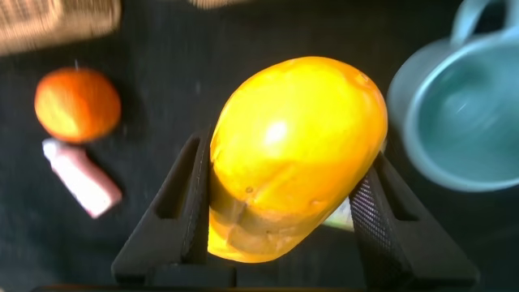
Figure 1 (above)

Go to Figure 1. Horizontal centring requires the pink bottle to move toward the right.
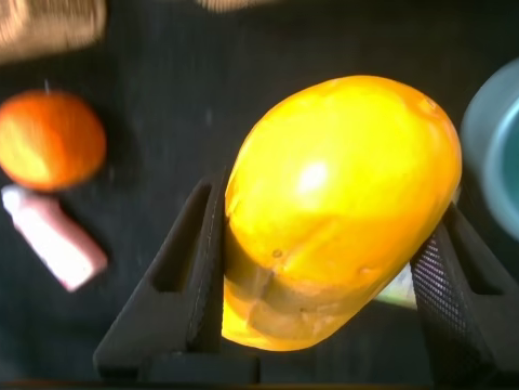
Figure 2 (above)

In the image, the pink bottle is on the left.
